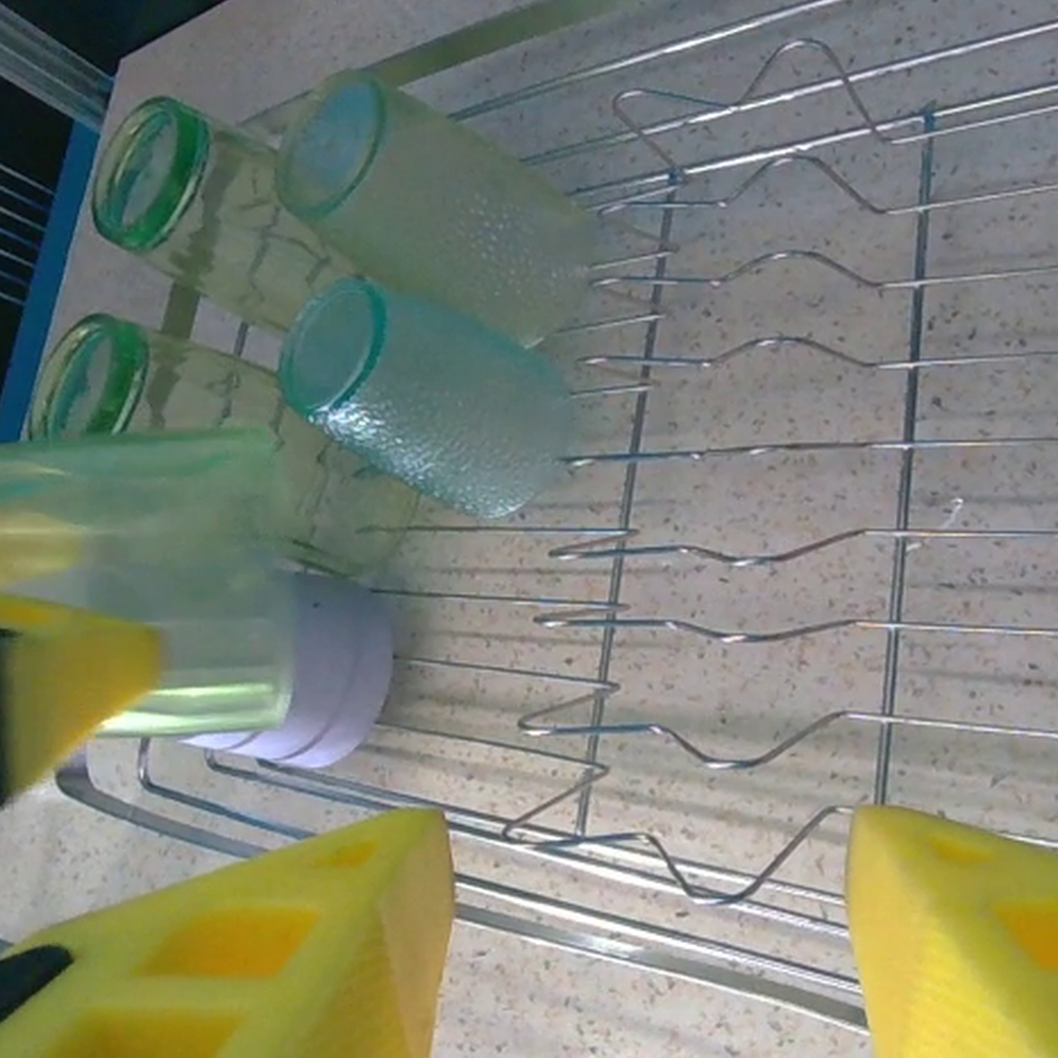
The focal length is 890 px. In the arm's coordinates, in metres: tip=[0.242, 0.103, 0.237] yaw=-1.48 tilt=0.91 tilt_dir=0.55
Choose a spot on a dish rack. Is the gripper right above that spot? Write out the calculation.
Dish rack: at (841, 568)
Spot straight below the gripper: (1008, 828)
Gap right in the image ≈ -0.046 m
Gap up in the image ≈ 0.092 m
Image right, in the arm's axes = (cos(yaw), sin(yaw)) = (cos(-1.48), sin(-1.48)) = (0.091, -0.996)
Image up, in the arm's axes = (-sin(yaw), cos(yaw)) = (0.996, 0.091)
Move = gap right * image right + gap up * image up = -0.046 * (0.091, -0.996) + 0.092 * (0.996, 0.091) = (0.087, 0.054) m
Goal = tip + move = (0.242, 0.103) + (0.087, 0.054) = (0.329, 0.157) m
Length of the move = sqrt(0.087^2 + 0.054^2) = 0.102 m
Lined up (within 0.02 m)? 0.102 >= 0.02, so no
